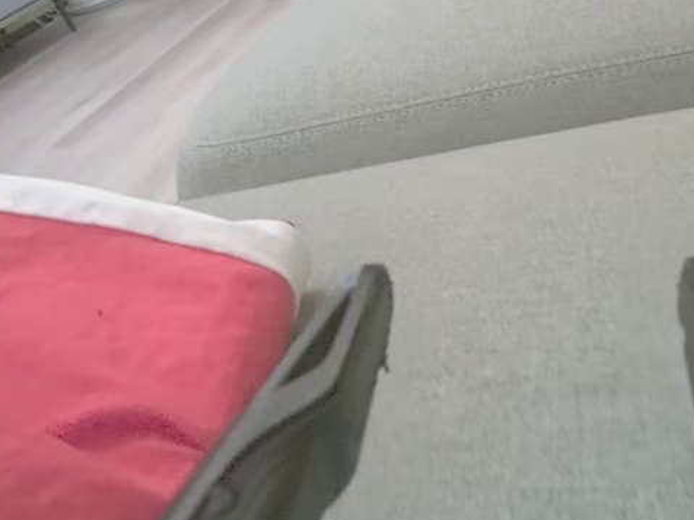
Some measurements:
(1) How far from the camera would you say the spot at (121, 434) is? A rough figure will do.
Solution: 8 in
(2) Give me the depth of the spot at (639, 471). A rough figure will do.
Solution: 6 in
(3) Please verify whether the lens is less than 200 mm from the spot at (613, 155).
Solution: no
